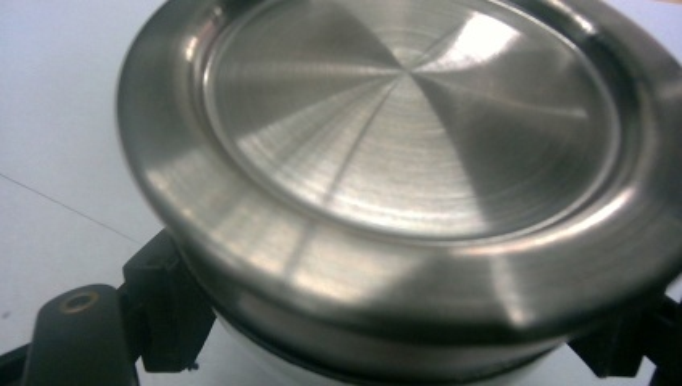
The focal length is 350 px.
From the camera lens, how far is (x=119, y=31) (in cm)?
26.1

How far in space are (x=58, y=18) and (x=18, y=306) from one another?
9.60 inches

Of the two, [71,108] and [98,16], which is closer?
[71,108]

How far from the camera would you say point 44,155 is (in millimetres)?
191

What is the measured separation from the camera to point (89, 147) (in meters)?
0.193

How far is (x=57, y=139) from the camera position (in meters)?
0.198

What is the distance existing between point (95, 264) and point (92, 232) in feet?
0.060

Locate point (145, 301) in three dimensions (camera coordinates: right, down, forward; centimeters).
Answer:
(-4.1, 2.3, 7.3)

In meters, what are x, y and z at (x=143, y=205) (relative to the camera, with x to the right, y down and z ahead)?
(-0.096, 0.006, 0.169)

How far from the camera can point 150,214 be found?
166 mm

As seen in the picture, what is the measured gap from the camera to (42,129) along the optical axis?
0.667ft

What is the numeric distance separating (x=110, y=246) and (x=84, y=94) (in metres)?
0.122

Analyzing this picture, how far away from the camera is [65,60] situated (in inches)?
9.53

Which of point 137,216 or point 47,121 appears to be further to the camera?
point 47,121

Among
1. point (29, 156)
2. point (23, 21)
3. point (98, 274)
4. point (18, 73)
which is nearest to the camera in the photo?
point (98, 274)

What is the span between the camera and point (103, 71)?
232mm

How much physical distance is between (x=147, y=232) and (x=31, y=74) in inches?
6.68
